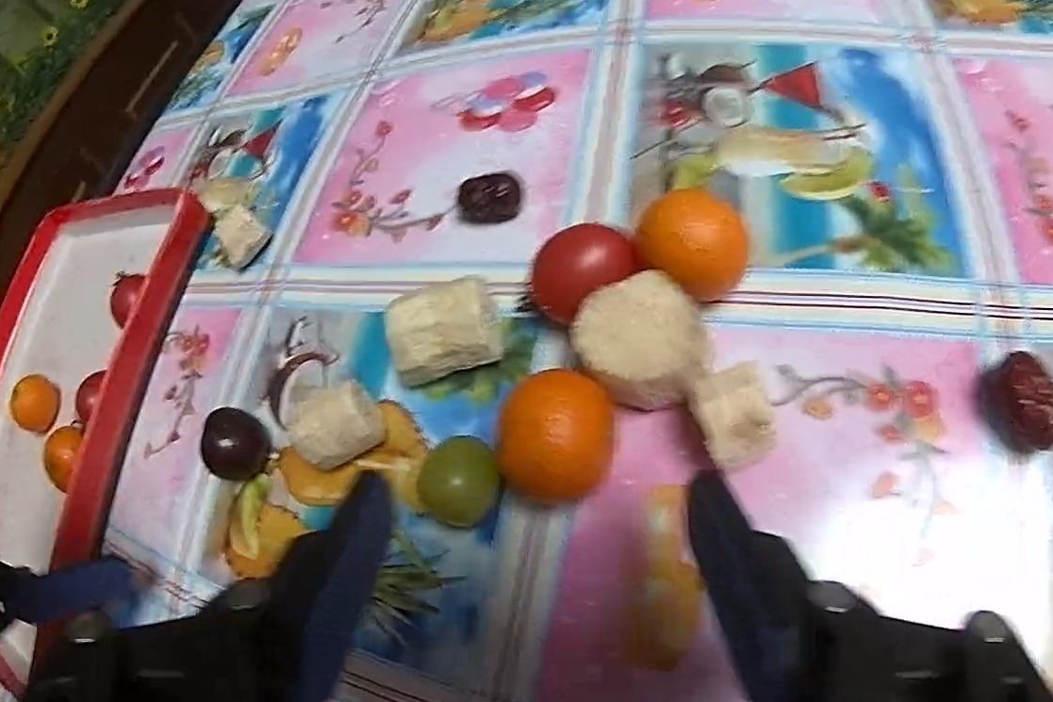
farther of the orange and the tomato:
the tomato
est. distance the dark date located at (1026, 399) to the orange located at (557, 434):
13 cm
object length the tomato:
3 cm
